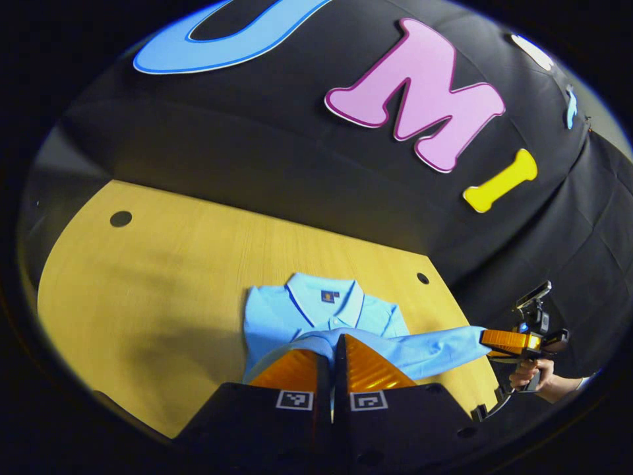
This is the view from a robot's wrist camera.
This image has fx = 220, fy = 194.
Operator: Give me the depth of the spot at (x=479, y=140). In m, please. Digits only.
Robot: 0.319
Operator: How far into the scene is the spot at (x=173, y=139), counting from the camera in m? Digits only.
Robot: 0.277
Operator: Can you tell how far the spot at (x=209, y=381) is from the camera in m? Digits only.
Robot: 0.187
Operator: I want to know how far the spot at (x=174, y=297) is from the camera. In m, please. Digits only.
Robot: 0.268
Operator: distance from the spot at (x=174, y=297) to the spot at (x=479, y=140) in m? Digits only.
Robot: 0.687
Operator: Camera-to-spot at (x=374, y=160) range in m? Digits only.
Robot: 0.365
Operator: What's the range from the camera to the spot at (x=316, y=190) in m? Digits only.
Robot: 0.429
